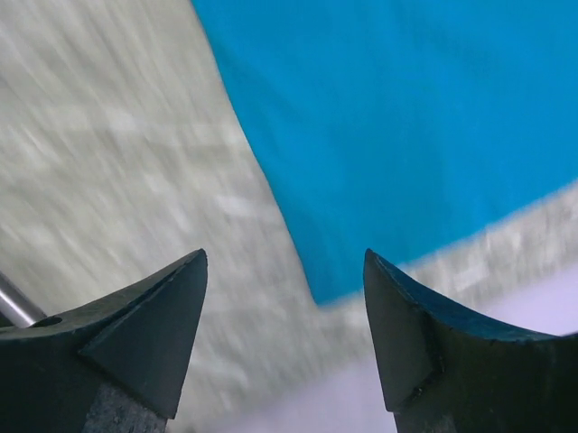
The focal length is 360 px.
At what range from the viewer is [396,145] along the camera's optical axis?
0.23 metres

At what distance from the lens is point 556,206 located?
0.28m

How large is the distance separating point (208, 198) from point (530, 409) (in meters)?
0.20

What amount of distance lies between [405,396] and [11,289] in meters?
0.25

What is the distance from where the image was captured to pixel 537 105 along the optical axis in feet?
0.78

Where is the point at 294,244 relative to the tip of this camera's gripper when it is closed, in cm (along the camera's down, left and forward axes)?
(0.3, -0.4, 10.0)

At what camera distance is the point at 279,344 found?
0.29m

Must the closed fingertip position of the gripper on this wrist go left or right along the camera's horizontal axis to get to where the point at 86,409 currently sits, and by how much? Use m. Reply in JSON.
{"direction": "left", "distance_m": 0.035}

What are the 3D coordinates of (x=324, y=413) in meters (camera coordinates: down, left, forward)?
(0.191, -0.027, 0.339)

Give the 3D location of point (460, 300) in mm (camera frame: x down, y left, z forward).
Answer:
(75, -143, 308)

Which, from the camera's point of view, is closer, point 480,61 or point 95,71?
point 95,71

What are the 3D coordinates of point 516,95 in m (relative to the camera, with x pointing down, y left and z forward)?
(-0.079, -0.145, 0.231)

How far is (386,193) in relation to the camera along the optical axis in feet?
0.80

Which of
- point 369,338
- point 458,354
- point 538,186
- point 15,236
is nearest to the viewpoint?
point 458,354

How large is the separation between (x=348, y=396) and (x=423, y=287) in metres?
0.28

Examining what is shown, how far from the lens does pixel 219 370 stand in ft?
0.95

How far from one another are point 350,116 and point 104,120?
5.50 inches

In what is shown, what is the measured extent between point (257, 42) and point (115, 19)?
2.76 inches

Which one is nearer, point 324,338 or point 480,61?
point 480,61

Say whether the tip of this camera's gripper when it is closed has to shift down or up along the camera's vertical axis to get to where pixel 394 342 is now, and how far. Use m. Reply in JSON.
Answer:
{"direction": "down", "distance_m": 0.018}

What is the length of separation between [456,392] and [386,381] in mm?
51

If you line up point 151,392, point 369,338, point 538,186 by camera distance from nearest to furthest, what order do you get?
point 151,392
point 538,186
point 369,338

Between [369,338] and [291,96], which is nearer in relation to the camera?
[291,96]

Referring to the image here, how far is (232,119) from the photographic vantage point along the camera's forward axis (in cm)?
20.4

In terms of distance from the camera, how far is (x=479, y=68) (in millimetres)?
218

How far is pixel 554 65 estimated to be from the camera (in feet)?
0.74

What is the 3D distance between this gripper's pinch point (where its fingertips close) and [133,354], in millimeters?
75
